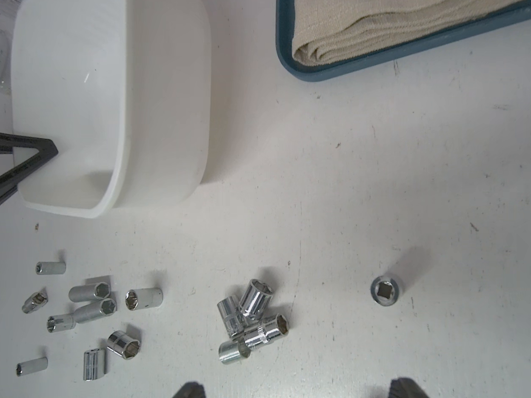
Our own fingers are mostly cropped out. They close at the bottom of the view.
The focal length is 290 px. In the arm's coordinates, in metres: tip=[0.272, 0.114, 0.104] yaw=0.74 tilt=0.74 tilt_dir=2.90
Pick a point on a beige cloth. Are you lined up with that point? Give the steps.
Beige cloth: at (366, 6)
Where the gripper would land, going straight down: (347, 331)
Gap right in the image ≈ 0.022 m
Gap up in the image ≈ 0.176 m
Image right, in the arm's axes = (cos(yaw), sin(yaw)) = (cos(0.74), sin(0.74)) = (0.738, 0.674)
Image up, in the arm's axes = (-sin(yaw), cos(yaw)) = (-0.674, 0.738)
Move = gap right × image right + gap up × image up = 0.022 × (0.738, 0.674) + 0.176 × (-0.674, 0.738) = (-0.102, 0.145) m
New position = tip + move = (0.272, 0.114) + (-0.102, 0.145) = (0.170, 0.259) m
Distance to move = √((-0.102)² + 0.145²) = 0.177 m
Lined up (within 0.02 m)? 0.177 ≥ 0.02, so no
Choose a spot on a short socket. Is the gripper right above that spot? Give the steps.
Short socket: at (140, 298)
Where the gripper would land, going straight down: (347, 331)
Gap right in the image ≈ -0.163 m
Gap up in the image ≈ 0.012 m
Image right, in the arm's axes = (cos(yaw), sin(yaw)) = (cos(0.74), sin(0.74)) = (0.738, 0.674)
Image up, in the arm's axes = (-sin(yaw), cos(yaw)) = (-0.674, 0.738)
Move = gap right × image right + gap up × image up = -0.163 × (0.738, 0.674) + 0.012 × (-0.674, 0.738) = (-0.128, -0.101) m
New position = tip + move = (0.272, 0.114) + (-0.128, -0.101) = (0.144, 0.013) m
Distance to move = √((-0.128)² + (-0.101)²) = 0.163 m
Lined up (within 0.02 m)? 0.163 ≥ 0.02, so no
